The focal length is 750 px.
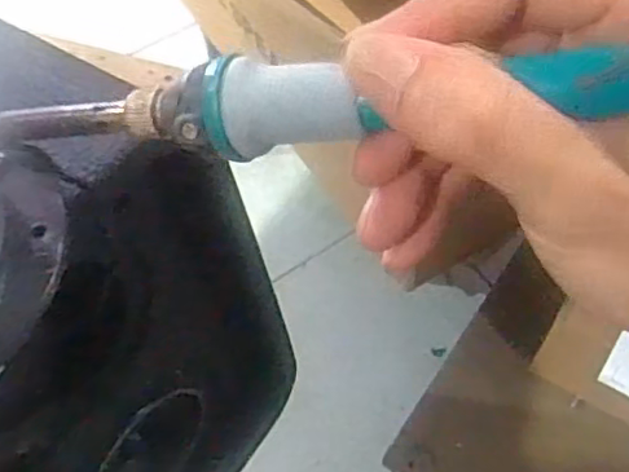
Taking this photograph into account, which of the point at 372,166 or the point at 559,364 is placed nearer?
the point at 372,166

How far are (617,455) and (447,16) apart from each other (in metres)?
0.601

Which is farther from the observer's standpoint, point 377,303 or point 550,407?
point 377,303

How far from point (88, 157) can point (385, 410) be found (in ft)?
1.958

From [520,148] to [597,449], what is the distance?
0.599 m

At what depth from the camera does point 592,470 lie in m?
0.674

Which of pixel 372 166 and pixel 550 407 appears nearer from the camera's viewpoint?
pixel 372 166

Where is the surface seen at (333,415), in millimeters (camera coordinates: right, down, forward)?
(20, 183, 772)

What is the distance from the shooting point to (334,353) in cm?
80.7

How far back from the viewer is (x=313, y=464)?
29.28 inches

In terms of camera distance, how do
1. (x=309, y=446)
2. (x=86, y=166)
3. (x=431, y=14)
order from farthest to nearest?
(x=309, y=446) → (x=86, y=166) → (x=431, y=14)

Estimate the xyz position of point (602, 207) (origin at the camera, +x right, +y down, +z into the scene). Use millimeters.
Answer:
(61, -6, 156)

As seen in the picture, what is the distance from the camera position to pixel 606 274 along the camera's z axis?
0.164 meters

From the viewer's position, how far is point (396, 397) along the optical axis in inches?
30.63

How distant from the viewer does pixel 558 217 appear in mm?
158

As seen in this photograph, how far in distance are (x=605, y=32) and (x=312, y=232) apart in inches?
29.34

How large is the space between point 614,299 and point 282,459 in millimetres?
616

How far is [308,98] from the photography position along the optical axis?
182 mm

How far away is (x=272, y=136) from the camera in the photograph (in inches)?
7.20

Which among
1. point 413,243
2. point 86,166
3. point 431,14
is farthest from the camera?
point 86,166

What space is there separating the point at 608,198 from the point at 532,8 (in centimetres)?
4.6

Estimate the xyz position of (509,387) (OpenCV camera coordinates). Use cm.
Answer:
(18.6, 14.5, 70.6)

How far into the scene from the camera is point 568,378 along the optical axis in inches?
26.01
